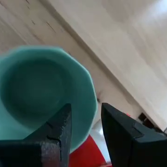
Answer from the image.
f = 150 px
gripper advance to level with the teal mug at [31, 97]	2.2 inches
sideways move to the teal mug at [31, 97]	left: 2.3 inches
